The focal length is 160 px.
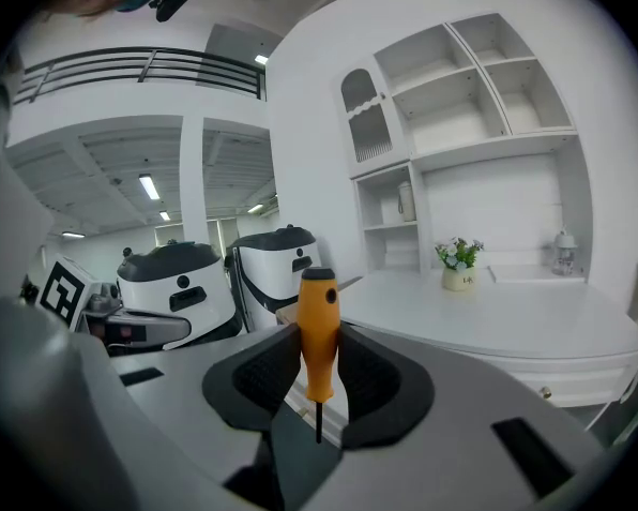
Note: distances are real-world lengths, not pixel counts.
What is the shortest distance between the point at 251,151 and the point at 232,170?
84.3cm

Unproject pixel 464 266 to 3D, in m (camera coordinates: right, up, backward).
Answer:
(0.453, -0.037, -0.405)

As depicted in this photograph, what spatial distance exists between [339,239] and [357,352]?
1136mm

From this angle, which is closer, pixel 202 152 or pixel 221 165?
pixel 202 152

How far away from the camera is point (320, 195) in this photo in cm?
124.1

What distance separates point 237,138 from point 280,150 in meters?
1.153

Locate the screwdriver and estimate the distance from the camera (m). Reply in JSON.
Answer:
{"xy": [320, 332], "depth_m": 0.095}

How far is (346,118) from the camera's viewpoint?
663mm

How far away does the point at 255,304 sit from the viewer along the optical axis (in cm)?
93.0

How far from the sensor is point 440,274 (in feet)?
2.056

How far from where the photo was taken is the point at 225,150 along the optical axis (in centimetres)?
219.4

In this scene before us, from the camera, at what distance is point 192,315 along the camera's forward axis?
0.576 metres

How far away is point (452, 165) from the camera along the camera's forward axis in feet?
1.839

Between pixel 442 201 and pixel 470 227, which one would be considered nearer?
pixel 470 227

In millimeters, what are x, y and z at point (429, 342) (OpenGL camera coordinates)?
(247, -196, -297)

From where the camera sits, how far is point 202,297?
0.630 metres

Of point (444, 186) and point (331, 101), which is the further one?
point (331, 101)

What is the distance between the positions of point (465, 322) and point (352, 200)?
36.18 inches
